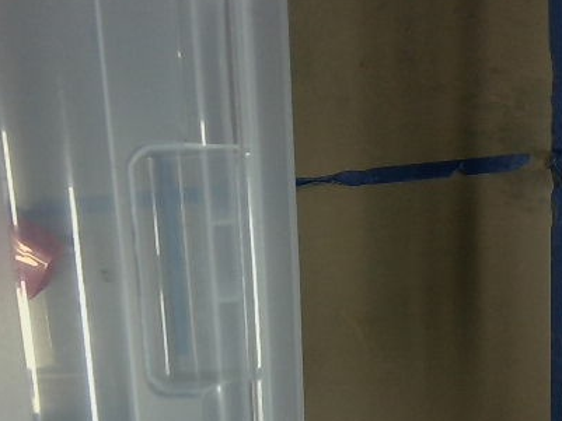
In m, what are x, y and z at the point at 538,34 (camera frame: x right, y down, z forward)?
(0.150, -0.102, 0.384)

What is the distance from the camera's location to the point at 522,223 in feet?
1.314

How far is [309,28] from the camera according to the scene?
38.2 cm

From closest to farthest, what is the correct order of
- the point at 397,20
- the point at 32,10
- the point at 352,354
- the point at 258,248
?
the point at 258,248 < the point at 32,10 < the point at 397,20 < the point at 352,354

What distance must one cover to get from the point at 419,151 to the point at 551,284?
0.393 feet

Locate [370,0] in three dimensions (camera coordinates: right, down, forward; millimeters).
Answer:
(51, -121, 380)

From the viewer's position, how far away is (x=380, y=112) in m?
0.390

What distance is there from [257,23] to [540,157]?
0.817ft

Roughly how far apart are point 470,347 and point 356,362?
0.073 metres

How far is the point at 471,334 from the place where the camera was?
411 millimetres

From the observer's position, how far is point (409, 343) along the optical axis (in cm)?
41.2

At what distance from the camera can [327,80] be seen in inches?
15.22

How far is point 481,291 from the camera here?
1.335ft

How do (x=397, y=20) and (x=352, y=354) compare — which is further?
(x=352, y=354)

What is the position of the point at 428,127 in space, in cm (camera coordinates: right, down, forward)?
(8.8, -4.9, 39.1)

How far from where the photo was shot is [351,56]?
1.262 ft

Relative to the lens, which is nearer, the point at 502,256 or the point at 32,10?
the point at 32,10

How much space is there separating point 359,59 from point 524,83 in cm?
9.9

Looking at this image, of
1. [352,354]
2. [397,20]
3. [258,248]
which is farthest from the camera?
[352,354]

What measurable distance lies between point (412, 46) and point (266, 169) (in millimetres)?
203

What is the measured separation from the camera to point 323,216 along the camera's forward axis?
1.308 ft

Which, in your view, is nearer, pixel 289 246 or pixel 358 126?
pixel 289 246

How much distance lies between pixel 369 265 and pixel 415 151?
2.95 inches
